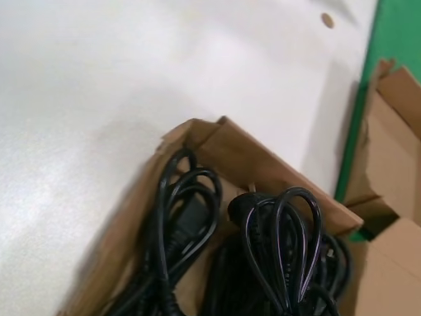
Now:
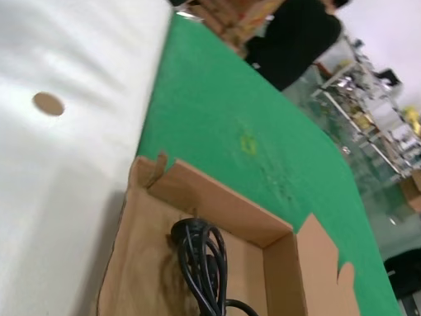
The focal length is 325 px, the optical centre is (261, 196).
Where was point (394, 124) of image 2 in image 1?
out of view
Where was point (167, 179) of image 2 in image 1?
[390, 78]
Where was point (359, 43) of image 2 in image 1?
out of view
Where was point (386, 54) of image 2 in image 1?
out of view
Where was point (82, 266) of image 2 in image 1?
[341, 114]
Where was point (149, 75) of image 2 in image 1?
[372, 10]
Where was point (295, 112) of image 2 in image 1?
out of view
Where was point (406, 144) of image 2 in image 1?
out of view
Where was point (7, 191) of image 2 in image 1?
[314, 64]
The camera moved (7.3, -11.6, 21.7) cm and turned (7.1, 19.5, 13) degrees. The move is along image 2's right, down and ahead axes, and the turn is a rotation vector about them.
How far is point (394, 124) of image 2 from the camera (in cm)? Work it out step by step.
In image 1: out of view, so can't triangulate
Depth ≈ 476.1 cm
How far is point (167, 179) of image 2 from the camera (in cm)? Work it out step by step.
In image 1: (390, 78)
Lens distortion: small
With the camera's turn undone = (390, 78) rotated by (-7.1, -19.5, -13) degrees = (249, 116)
Disparity in x = 249 - 167 = 82 px
Pixels from centre = 249 - 261 = -12 px
Depth = (focal length * move right - pixels from centre * move ahead) / disparity = (325 * 7.3 - (-12) * 21.7) / 82 = (2372.5 - (-260.4)) / 82 = 2632.9 / 82 = 32.1 cm
